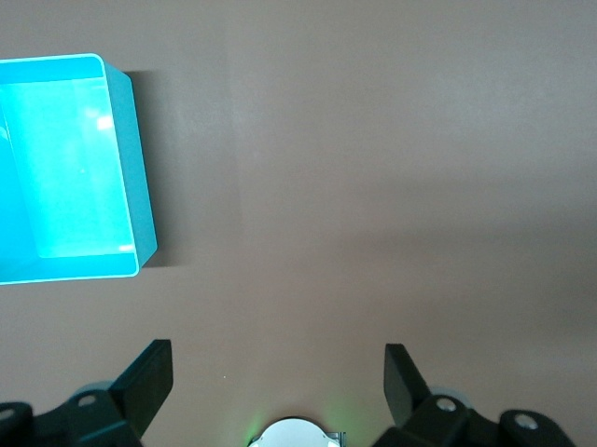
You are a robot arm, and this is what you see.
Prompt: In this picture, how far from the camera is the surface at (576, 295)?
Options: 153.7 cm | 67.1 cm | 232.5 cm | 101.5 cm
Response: 67.1 cm

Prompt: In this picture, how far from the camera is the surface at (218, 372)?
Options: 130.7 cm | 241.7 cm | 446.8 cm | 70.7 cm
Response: 70.7 cm

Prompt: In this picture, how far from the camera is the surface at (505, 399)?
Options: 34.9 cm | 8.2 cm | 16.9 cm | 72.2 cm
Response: 72.2 cm

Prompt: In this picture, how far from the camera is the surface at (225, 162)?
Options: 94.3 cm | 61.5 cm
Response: 61.5 cm

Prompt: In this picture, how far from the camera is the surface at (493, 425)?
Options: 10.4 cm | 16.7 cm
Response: 10.4 cm

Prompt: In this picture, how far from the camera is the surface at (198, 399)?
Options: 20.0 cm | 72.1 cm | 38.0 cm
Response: 72.1 cm

